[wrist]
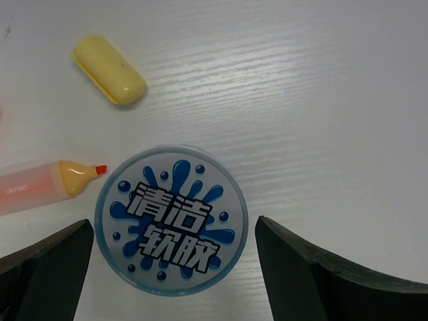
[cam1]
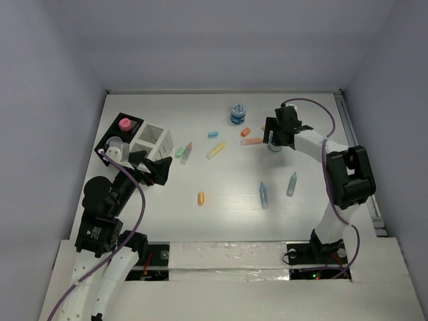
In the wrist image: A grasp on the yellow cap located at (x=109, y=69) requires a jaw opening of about 0.022 m.
